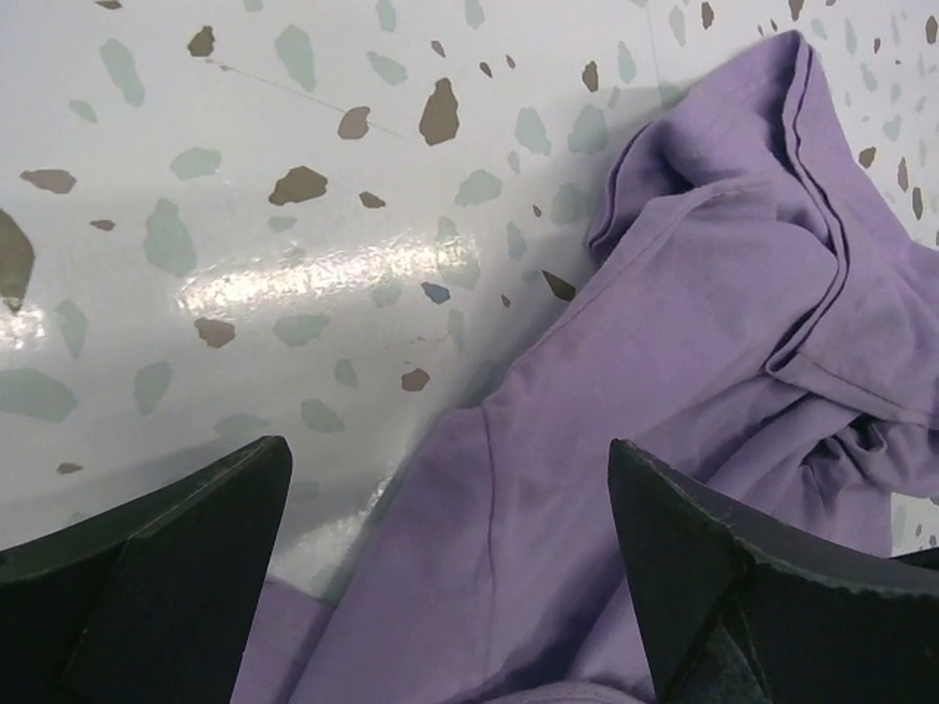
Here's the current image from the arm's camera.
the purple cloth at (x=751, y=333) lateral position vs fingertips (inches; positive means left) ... -4.3
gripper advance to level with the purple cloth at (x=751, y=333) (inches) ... 2.6
